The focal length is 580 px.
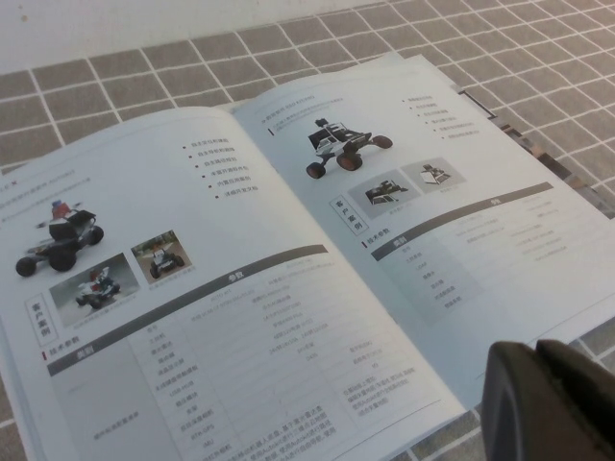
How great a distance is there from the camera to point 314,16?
2.227 ft

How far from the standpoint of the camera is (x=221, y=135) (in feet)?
1.508

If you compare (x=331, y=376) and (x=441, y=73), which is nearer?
(x=331, y=376)

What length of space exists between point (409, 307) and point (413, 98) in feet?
0.847

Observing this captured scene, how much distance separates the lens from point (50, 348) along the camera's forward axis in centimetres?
33.8

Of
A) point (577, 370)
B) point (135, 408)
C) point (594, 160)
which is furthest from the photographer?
point (594, 160)

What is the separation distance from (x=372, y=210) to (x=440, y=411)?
15.4 centimetres

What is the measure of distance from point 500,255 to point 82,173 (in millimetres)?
307

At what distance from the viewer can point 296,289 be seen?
36.8cm

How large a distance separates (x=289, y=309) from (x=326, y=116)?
0.211 meters

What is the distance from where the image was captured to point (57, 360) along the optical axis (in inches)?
13.11

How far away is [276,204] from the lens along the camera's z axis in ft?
1.362

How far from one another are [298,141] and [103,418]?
260mm

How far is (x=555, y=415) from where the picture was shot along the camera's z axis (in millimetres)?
82

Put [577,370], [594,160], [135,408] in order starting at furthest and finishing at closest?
[594,160], [135,408], [577,370]

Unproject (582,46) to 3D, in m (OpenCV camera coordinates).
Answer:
(0.339, -0.235, 0.713)

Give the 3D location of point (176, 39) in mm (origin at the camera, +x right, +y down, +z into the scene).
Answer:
(-133, -207, 607)

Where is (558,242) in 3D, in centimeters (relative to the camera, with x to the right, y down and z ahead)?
(19.4, 0.3, 44.7)

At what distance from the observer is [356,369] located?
0.350 metres

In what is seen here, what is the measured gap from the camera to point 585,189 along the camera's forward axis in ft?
1.685

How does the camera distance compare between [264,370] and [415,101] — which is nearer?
[264,370]

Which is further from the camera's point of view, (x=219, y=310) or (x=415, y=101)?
(x=415, y=101)

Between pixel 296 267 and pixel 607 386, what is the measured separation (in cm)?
29.2
